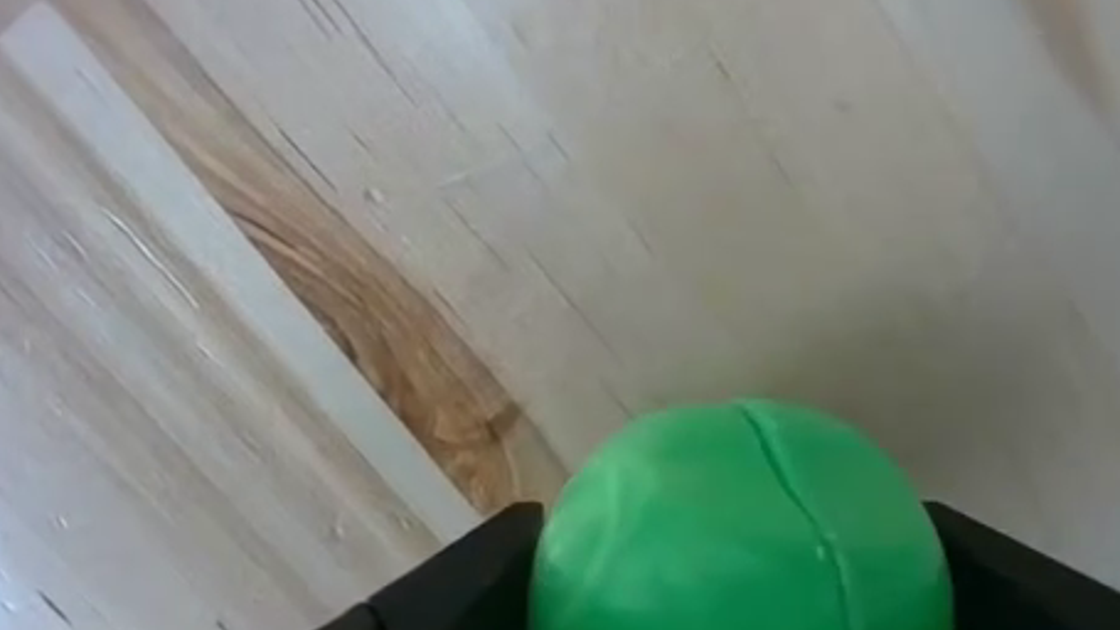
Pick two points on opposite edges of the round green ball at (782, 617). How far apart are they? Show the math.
Actual span ≈ 4.4 cm
Endpoints: (530, 617), (951, 617)
Span in the image = 951 − 530 = 421 px
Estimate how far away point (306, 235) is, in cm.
11.1
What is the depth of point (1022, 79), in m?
0.11
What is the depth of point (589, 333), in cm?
11.4
